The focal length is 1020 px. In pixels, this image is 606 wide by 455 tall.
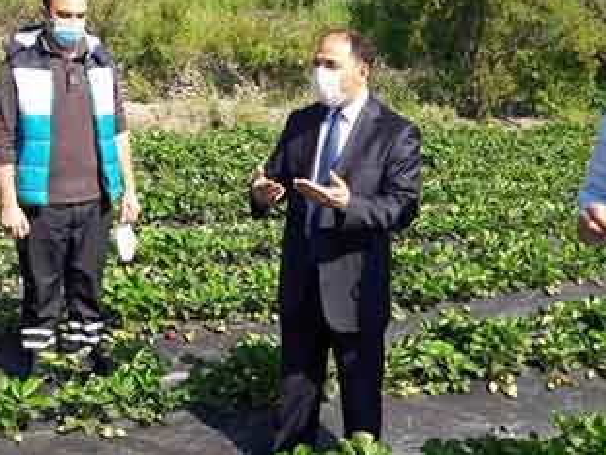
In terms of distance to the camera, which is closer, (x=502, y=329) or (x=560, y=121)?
(x=502, y=329)

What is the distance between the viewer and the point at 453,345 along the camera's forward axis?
19.7 ft

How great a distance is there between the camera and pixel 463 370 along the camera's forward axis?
231 inches

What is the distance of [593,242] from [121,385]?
2586 millimetres

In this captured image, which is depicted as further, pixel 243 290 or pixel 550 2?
pixel 550 2

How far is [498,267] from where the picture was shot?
819cm

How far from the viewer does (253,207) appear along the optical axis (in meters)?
4.45

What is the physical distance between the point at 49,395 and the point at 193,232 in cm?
371

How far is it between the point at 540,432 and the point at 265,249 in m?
3.84

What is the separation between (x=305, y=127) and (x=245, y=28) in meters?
19.1

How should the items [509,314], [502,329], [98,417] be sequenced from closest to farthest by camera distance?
[98,417] → [502,329] → [509,314]

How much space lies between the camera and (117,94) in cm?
535

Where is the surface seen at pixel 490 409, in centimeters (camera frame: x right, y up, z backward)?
(101, -98, -565)

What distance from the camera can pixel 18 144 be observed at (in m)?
5.05

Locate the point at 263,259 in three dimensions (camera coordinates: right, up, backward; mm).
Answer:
(-339, -271, -8656)

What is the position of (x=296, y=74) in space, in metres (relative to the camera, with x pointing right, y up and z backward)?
(-0.16, 3.46, -23.13)

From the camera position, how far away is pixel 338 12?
1037 inches

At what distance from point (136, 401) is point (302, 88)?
18.2 metres

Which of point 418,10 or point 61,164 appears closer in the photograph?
point 61,164

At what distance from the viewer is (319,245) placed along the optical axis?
4215 mm

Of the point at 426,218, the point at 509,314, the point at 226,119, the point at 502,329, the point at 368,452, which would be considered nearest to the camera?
the point at 368,452

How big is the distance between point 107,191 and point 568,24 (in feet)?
64.7

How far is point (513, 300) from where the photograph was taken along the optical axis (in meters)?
7.94
